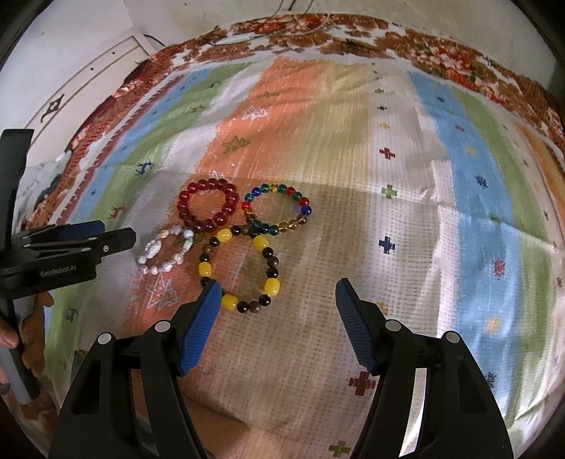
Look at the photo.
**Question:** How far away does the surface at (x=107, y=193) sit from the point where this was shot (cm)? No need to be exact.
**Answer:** 27

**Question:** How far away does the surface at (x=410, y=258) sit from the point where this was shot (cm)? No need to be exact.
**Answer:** 16

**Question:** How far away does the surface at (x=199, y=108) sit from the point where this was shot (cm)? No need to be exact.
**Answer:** 34

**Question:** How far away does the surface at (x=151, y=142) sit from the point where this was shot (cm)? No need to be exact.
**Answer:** 31

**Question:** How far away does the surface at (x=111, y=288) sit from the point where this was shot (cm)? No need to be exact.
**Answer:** 18

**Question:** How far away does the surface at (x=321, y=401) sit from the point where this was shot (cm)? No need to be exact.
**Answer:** 12

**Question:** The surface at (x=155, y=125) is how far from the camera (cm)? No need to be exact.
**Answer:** 34

